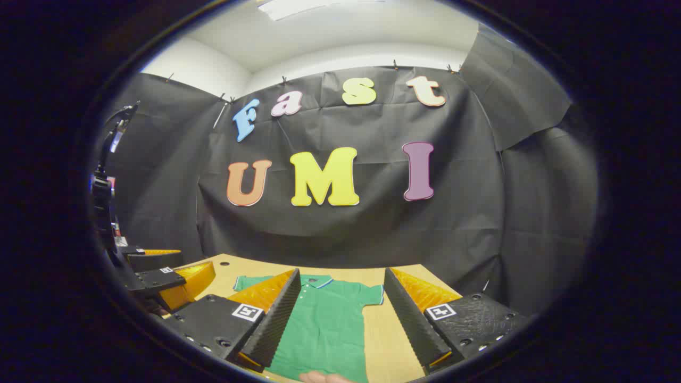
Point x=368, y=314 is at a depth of 383 millimetres.
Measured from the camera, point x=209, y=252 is 811 millimetres away.
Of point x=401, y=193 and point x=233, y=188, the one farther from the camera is point x=233, y=188.
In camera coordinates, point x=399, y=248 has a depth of 750 millimetres.
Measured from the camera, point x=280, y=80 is 1069 millimetres away.
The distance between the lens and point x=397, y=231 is 750 millimetres.
